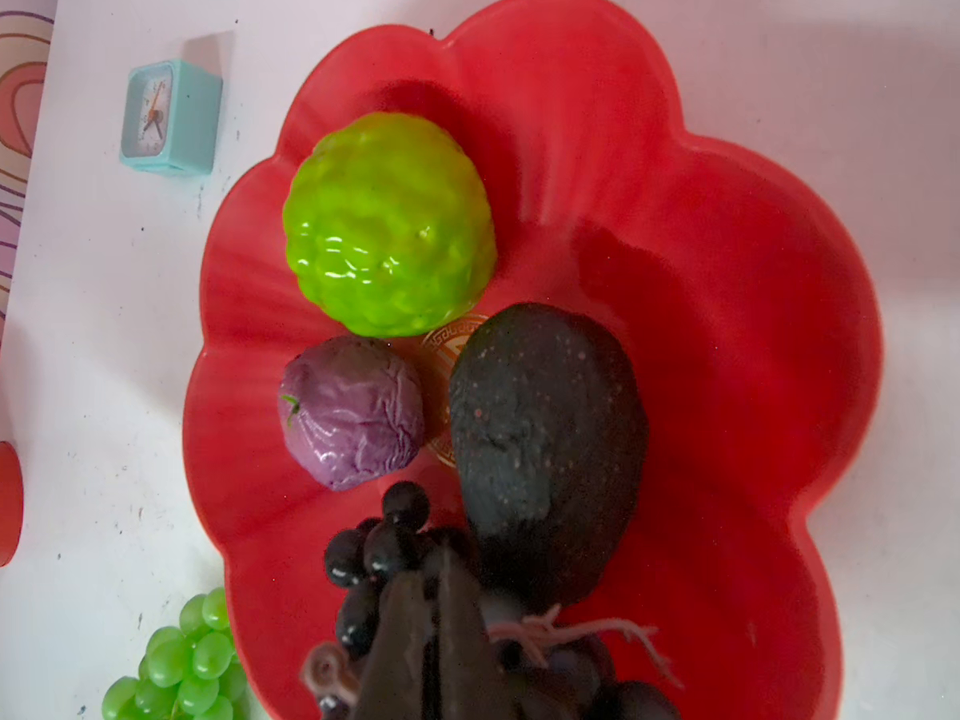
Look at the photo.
Prompt: To tow the bumpy lime-green ball near (386, 211) over to the black avocado near (551, 427), which way should the robot drag it, right or left?
Response: right

Prompt: Suppose the teal clock near (173, 91) gets nudged to the left in the picture; would it end up more centred?
Response: no

Prompt: If a box is put right beside the teal clock near (173, 91) on its right-hand side in the picture, is it horizontally closer to the black avocado near (551, 427) than the teal clock near (173, 91) is?
Response: yes

Prompt: With only the camera's flash lighting them and equally reflective surfaces, which should I tell someone will look brighter, the teal clock near (173, 91) or the black avocado near (551, 427)?
Response: the black avocado

Prompt: With y measured upward from the image's bottom edge, is the y of the teal clock near (173, 91) less than the y of the bumpy lime-green ball near (386, 211)?
Response: no

Prompt: Relative to the bumpy lime-green ball near (386, 211), does the teal clock near (173, 91) belong to the foreground or the background of the shot?
Response: the background

